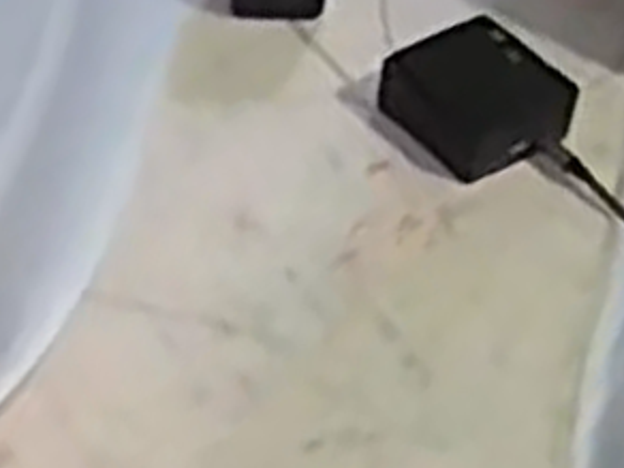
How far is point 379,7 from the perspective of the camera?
2.934 feet

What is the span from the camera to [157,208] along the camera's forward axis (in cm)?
82.6

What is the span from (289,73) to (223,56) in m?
0.039

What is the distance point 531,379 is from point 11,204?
0.268 metres

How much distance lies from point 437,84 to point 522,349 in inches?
6.61

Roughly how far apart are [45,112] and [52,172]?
0.133ft

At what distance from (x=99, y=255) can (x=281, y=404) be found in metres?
0.132

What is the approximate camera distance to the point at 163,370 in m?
0.738

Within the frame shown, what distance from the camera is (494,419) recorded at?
73.9cm

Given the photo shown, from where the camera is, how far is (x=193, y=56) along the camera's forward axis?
0.903 metres

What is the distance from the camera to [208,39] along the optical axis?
35.91 inches

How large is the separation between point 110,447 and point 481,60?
0.306 m

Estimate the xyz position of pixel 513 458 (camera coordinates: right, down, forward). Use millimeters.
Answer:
(88, 100, 728)

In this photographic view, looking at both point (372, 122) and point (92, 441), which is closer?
point (92, 441)

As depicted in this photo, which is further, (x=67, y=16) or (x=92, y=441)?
(x=67, y=16)

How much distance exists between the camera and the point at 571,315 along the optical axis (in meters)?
0.781

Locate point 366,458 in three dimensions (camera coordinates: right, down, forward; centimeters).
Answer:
(2.4, 10.0, 72.1)

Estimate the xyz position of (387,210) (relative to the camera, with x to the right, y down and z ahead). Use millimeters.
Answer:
(37, -12, 818)

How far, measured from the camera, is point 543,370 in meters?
0.762

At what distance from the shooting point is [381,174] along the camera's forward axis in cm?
84.1
